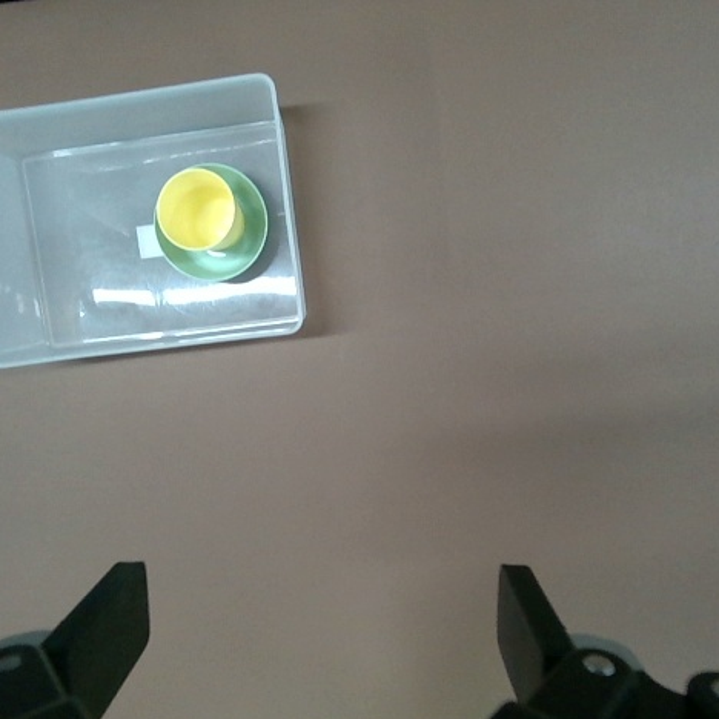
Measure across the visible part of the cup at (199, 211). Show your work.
Physical size ≈ 7.9 cm
Endpoints: (199, 168), (199, 251)
Size in the image = 251 − 168 = 83 px
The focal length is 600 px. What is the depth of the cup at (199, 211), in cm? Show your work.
Depth = focal length × physical size / size in the image = 600 × 7.9 / 83 = 57.1 cm
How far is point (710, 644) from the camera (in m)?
0.68
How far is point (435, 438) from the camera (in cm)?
66.8
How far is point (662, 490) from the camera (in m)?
0.66
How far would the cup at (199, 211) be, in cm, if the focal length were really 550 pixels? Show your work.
Depth = focal length × physical size / size in the image = 550 × 7.9 / 83 = 52.3 cm
